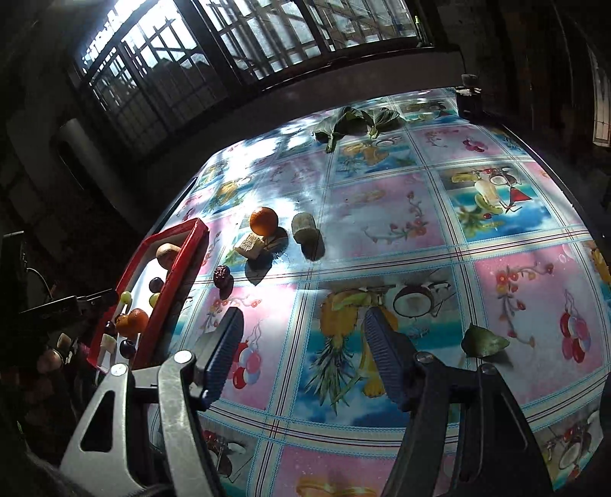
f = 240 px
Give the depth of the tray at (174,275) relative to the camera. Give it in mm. 296 millimeters.
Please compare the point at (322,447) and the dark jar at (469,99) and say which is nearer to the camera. The point at (322,447) is closer.
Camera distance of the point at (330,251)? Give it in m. The depth is 0.244 meters.
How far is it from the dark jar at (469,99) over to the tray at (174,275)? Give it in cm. Straight line: 59.3 centimeters.
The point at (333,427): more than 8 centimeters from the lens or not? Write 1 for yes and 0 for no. 1
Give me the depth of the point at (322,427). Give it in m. Estimated at 0.131 meters.
